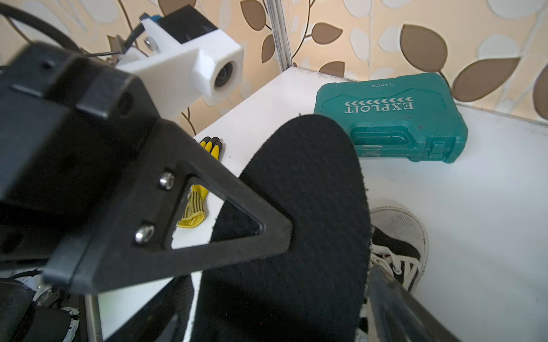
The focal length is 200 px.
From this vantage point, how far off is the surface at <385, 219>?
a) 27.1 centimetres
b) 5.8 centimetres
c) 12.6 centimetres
a) 27.1 centimetres
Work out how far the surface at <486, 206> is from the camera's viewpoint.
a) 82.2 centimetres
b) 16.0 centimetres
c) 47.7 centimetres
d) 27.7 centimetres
d) 27.7 centimetres
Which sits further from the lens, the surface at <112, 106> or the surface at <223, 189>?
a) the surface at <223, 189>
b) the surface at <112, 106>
a) the surface at <223, 189>
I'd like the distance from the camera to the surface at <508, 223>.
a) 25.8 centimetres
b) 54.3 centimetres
a) 25.8 centimetres
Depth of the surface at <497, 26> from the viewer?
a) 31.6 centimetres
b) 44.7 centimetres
a) 31.6 centimetres
